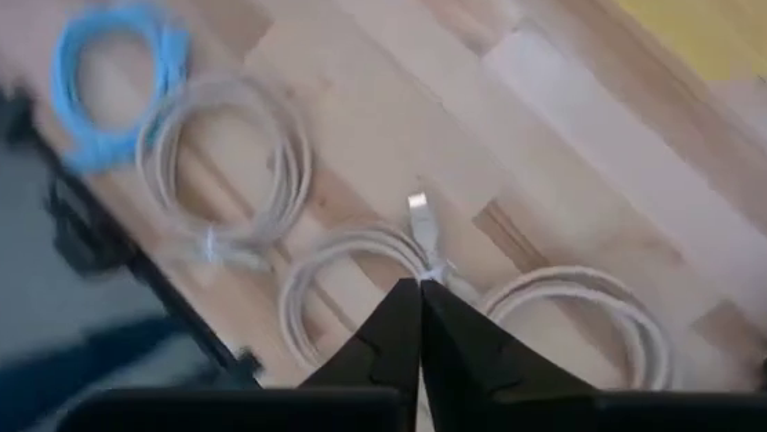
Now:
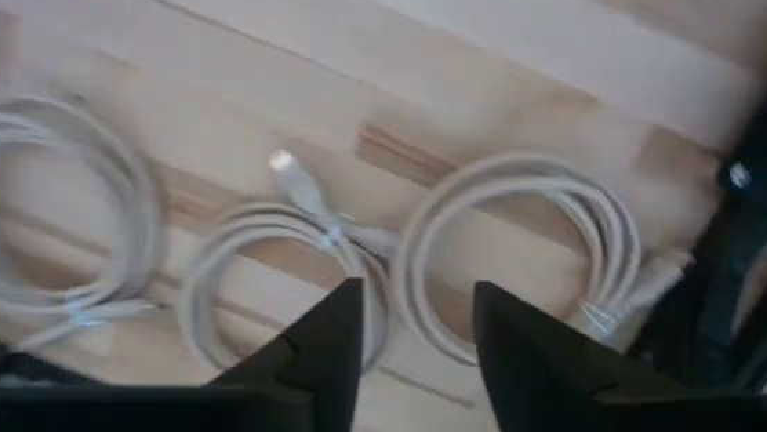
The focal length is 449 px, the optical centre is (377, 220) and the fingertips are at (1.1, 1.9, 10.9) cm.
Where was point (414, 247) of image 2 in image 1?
[493, 309]
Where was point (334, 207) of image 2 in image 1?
[443, 253]
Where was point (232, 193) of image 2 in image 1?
[368, 208]
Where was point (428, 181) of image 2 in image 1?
[522, 264]
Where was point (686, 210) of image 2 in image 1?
[728, 379]
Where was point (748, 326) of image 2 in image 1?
out of view
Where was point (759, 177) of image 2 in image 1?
out of view
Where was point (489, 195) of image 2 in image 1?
[567, 294]
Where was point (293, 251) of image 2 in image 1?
[394, 272]
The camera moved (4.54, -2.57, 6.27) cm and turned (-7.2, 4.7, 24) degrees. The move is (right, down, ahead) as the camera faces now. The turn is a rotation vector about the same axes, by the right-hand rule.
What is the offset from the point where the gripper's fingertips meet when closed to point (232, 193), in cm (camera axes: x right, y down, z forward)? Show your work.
Match in image 1: (368, 208)
Lens distortion: small
Corrected for the turn = (368, 208) rotated by (7.2, -4.7, -24) degrees = (316, 165)
Disparity in x = 316 - 232 = 84 px
Pixels from centre = 316 - 377 = -61 px
Depth = (focal length * move right - pixels from centre * move ahead) / disparity = (449 * 4.54 - (-61) * 6.27) / 84 = (2038.46 - (-382.47)) / 84 = 2420.93 / 84 = 28.8 cm
Right of the camera = (x - centre x) * depth / focal length = (232 - 377) * 28.8 / 449 = -9.3 cm
Down from the camera = (y - centre y) * depth / focal length = (193 - 220) * 28.8 / 449 = -1.7 cm
Offset = (right, down, depth) - fingertips = (-9.3, -1.7, 28.8) - (1.1, 1.9, 10.9) = (-10.4, -3.6, 17.9) cm
Would closing now pinch that exact spot? no
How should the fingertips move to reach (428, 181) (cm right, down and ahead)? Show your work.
Match in image 1: (522, 264)
Lens distortion: small
Corrected for the turn = (522, 264) rotated by (7.2, -4.7, -24) degrees = (477, 155)
Disparity in x = 477 - 428 = 49 px
Pixels from centre = 477 - 377 = 100 px
Depth = (focal length * move right - pixels from centre * move ahead) / disparity = (449 * 4.54 - 100 * 6.27) / 49 = (2038.46 - 627) / 49 = 1411.46 / 49 = 28.8 cm
Right of the camera = (x - centre x) * depth / focal length = (428 - 377) * 28.8 / 449 = 3.3 cm
Down from the camera = (y - centre y) * depth / focal length = (181 - 220) * 28.8 / 449 = -2.5 cm
Offset = (right, down, depth) - fingertips = (3.3, -2.5, 28.8) - (1.1, 1.9, 10.9) = (2.2, -4.4, 17.9) cm
Would closing now pinch that exact spot? no
